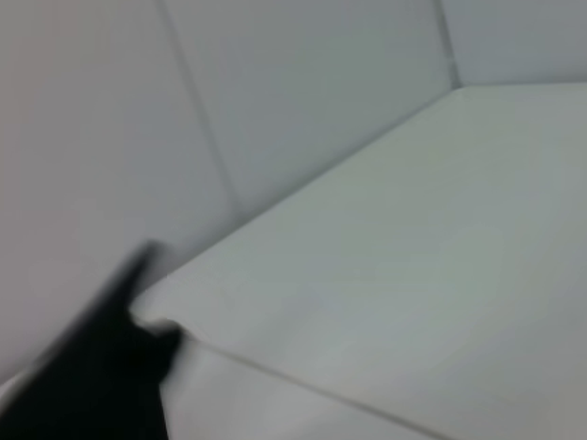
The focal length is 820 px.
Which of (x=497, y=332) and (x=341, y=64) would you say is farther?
(x=341, y=64)

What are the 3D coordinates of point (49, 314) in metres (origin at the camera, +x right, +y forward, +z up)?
(-0.240, 0.842, -0.093)

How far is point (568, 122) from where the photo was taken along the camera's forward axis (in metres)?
0.903

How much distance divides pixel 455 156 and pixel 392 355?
36.8 cm

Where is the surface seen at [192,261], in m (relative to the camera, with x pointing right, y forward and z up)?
(-0.110, 0.912, -0.045)

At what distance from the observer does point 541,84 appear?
3.401 ft

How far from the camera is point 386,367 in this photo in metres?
0.610

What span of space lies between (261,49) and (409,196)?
0.803 feet

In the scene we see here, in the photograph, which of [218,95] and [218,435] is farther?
[218,95]

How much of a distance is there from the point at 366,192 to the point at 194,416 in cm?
36.6

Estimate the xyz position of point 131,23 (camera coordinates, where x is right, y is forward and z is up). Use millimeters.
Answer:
(-164, 843, 199)

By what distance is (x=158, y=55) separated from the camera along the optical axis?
867mm

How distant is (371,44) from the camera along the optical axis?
1.036m

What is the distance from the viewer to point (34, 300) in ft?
2.724

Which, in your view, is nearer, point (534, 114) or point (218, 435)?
point (218, 435)

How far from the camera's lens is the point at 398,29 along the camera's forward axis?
1.057 metres

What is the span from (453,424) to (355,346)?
13.5cm

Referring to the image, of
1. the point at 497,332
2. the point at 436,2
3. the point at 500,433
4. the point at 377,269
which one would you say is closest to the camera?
the point at 500,433

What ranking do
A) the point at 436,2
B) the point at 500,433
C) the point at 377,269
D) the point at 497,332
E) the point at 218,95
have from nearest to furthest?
the point at 500,433
the point at 497,332
the point at 377,269
the point at 218,95
the point at 436,2

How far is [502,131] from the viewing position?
3.108 feet

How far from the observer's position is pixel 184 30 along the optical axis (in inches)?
34.68

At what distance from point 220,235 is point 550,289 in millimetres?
433

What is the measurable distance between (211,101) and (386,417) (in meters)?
0.469
